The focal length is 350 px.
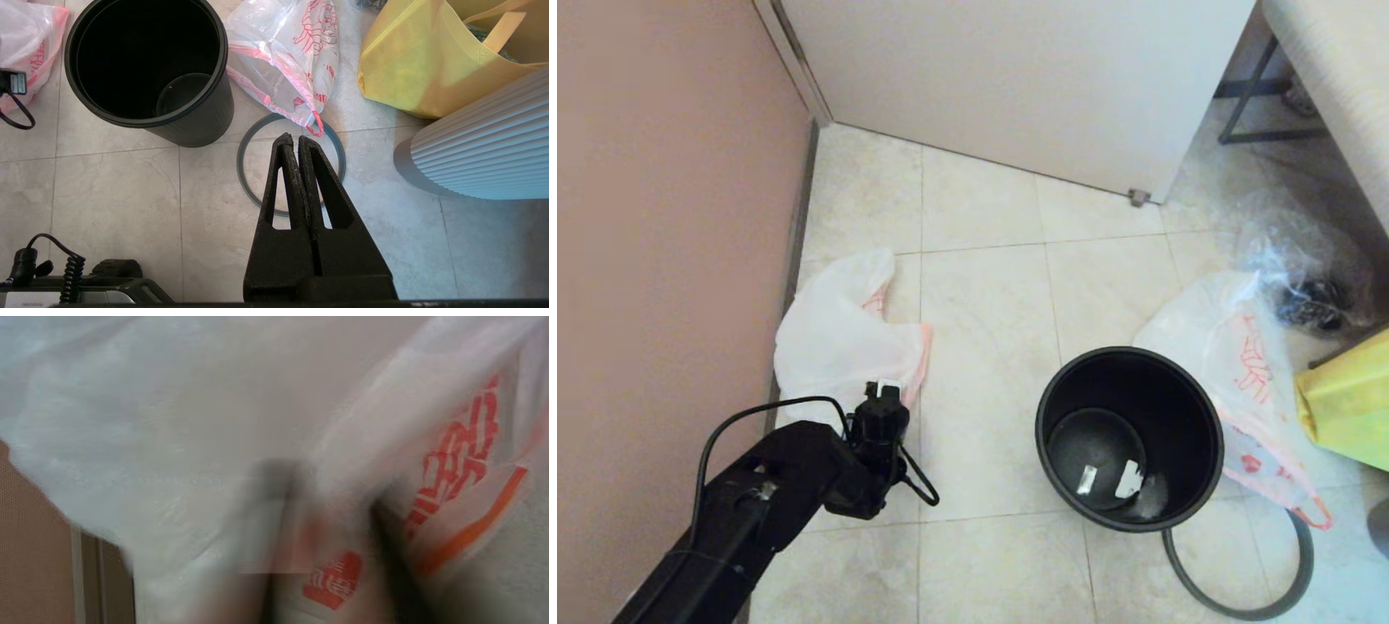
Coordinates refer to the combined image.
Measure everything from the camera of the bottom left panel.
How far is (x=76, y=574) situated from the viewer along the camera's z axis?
0.270 meters

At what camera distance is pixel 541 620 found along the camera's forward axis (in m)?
0.130

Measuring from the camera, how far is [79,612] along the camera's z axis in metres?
0.269

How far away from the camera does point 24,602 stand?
0.247 metres

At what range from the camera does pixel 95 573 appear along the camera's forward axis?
0.914 ft

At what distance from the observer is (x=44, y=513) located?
0.849 ft

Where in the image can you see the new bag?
(162, 421)

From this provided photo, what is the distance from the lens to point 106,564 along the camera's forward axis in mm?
287
